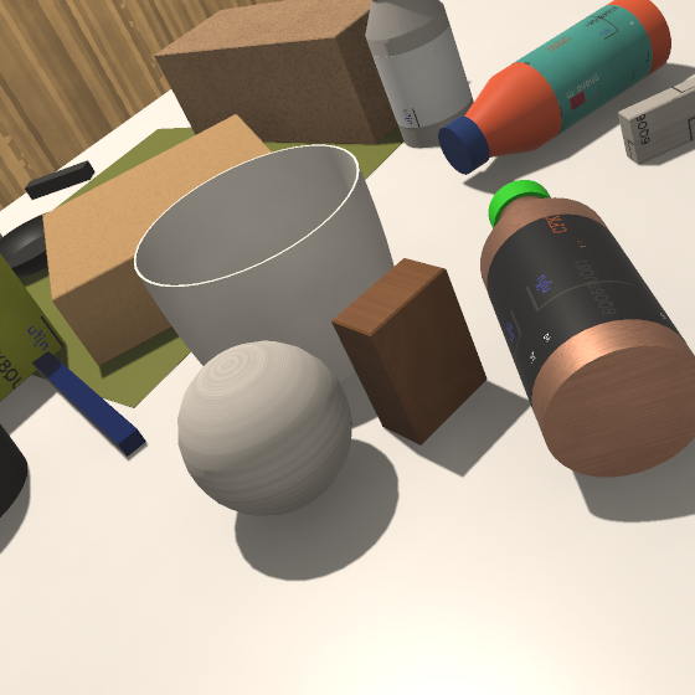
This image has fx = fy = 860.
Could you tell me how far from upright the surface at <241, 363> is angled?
81°.
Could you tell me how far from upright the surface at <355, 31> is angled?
1°.
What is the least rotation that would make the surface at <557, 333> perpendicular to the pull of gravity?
25°.
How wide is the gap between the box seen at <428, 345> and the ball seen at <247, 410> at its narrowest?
0.9 cm.
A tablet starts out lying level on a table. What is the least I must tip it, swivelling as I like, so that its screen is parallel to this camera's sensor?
56°.
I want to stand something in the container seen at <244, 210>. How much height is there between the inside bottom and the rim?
7.3 cm.
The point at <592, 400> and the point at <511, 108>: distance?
24.7 cm.
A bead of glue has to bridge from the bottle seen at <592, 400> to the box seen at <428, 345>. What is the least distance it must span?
1.2 cm.
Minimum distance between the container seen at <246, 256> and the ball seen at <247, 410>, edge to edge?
1.8 cm.
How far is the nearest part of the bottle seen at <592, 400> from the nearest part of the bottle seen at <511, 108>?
8.0 cm.
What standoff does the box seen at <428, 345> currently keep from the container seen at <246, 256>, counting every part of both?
3.4 cm.
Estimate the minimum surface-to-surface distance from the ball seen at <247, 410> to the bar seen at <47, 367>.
7.2 cm.
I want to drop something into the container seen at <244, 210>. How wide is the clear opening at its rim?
11.3 cm.
